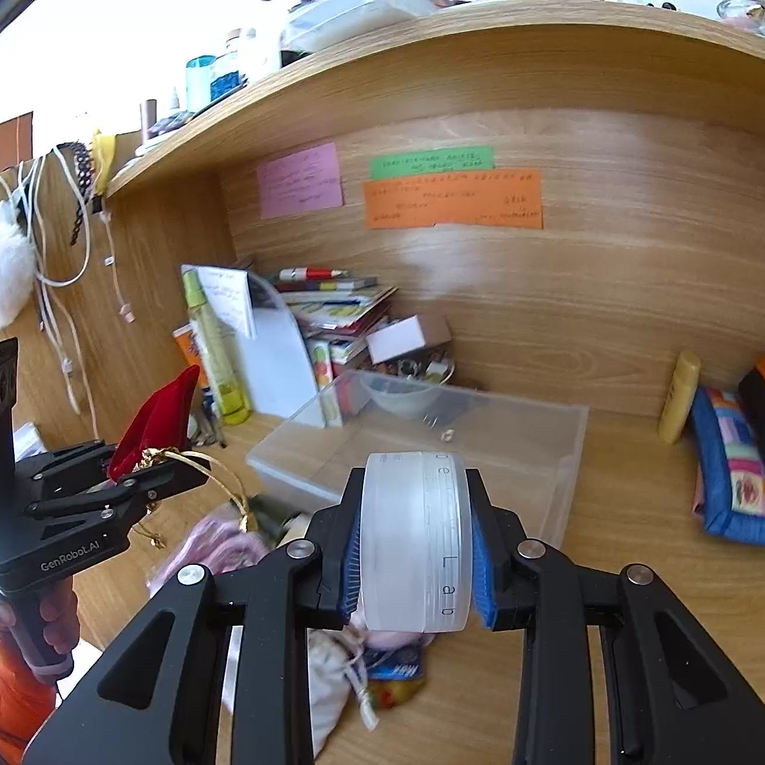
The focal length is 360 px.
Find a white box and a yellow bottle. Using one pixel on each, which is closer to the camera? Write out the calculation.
White box: at (425, 330), depth: about 38.5 cm
Yellow bottle: at (683, 386), depth: about 29.3 cm
Compare the depths: 29.3 < 38.5
Closer: yellow bottle
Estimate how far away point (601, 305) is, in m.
0.344
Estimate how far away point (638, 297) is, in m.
0.319
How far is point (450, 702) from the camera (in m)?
0.168
